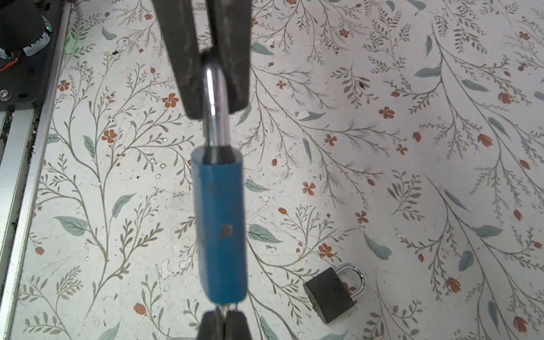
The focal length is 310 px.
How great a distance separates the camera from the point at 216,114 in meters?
0.074

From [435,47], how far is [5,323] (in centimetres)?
54.6

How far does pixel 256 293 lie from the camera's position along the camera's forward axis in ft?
0.872

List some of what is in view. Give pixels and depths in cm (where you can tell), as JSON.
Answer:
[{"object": "black padlock", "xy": [329, 296], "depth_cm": 26.5}, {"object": "key", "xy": [229, 307]}]

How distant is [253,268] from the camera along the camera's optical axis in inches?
10.77

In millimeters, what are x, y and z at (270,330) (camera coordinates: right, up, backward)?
(-4, -121, -256)

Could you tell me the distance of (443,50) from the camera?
1.430 feet

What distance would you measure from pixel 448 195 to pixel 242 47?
1.055 ft

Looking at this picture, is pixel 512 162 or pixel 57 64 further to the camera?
pixel 512 162

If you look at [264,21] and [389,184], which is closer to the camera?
[389,184]

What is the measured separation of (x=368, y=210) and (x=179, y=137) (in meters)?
0.202

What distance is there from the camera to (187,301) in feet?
0.829

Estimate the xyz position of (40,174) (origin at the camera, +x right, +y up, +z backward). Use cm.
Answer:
(-23.3, -0.4, -27.5)

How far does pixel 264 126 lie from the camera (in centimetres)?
34.1

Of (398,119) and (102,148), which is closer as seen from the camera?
(102,148)

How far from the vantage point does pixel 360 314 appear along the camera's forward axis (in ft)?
0.899

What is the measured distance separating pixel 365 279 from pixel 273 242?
0.081 m

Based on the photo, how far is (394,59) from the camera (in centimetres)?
41.6
